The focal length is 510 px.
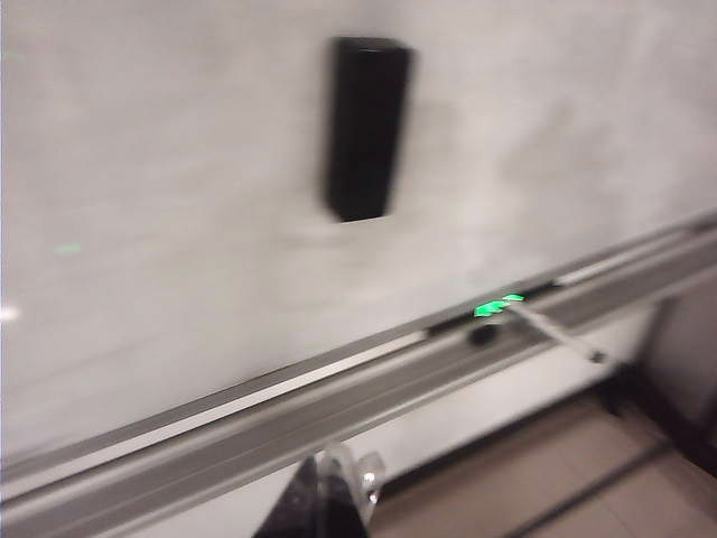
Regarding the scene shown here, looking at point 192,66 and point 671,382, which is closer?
point 192,66

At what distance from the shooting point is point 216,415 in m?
0.476

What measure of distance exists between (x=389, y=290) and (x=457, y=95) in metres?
0.194

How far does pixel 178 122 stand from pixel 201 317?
0.165 m

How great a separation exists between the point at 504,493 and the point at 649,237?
1092 mm

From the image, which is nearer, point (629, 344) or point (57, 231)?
point (57, 231)

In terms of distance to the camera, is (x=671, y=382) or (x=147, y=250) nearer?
(x=147, y=250)

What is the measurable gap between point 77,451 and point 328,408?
220 millimetres

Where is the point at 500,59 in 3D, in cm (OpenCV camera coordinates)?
(10.1, -16.1, 39.2)

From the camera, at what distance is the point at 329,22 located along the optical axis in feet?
1.045

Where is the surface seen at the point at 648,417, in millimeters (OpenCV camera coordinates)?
(941, 494, 1717)

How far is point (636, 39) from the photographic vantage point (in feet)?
1.449

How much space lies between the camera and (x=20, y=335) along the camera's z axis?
1.149ft

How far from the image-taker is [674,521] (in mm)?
1437

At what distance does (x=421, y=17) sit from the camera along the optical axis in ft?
1.125

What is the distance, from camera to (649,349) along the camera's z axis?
1668 mm

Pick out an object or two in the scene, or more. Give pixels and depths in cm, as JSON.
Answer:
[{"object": "marker", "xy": [549, 332], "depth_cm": 56.3}, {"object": "glossy whiteboard", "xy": [169, 168], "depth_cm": 33.0}, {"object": "black eraser", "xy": [369, 128], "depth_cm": 33.9}, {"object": "brown floor", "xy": [583, 472], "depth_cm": 156.5}]

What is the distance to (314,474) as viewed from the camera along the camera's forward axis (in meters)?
0.090
